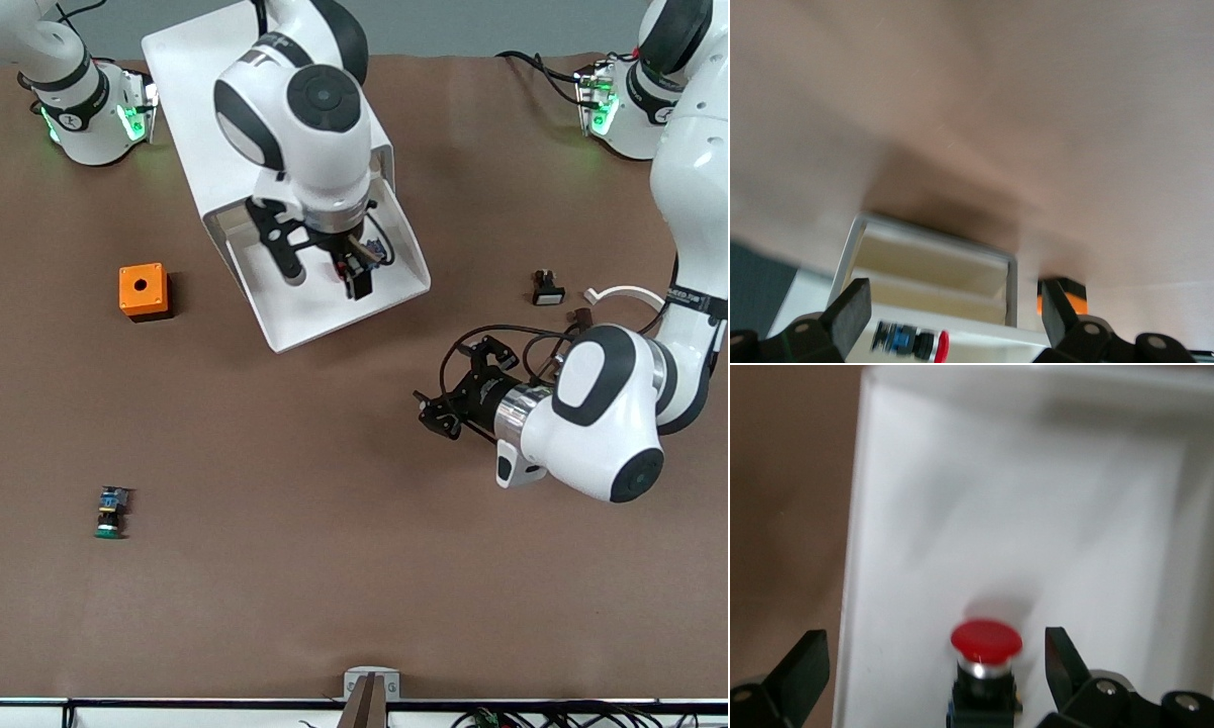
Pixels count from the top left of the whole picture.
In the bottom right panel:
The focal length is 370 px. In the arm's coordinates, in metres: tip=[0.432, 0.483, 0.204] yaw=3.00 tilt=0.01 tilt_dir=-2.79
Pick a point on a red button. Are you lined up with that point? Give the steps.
Red button: at (986, 652)
Where the gripper would land: (943, 572)
Offset right in the picture ≈ 0.028 m
Offset up in the picture ≈ -0.047 m
Picture right, in the arm's axes = (cos(yaw), sin(yaw)) = (cos(3.00), sin(3.00)) = (-0.990, 0.141)
Picture up, in the arm's axes = (-sin(yaw), cos(yaw)) = (-0.141, -0.990)
Move = offset right × picture right + offset up × picture up = 0.028 × (-0.990, 0.141) + (-0.047) × (-0.141, -0.990) = (-0.021, 0.050) m
Target = tip + move = (0.432, 0.483) + (-0.021, 0.050) = (0.411, 0.533) m
Length of the move = √((-0.021)² + 0.050²) = 0.054 m
Lined up (within 0.02 m)? 0.054 ≥ 0.02, so no
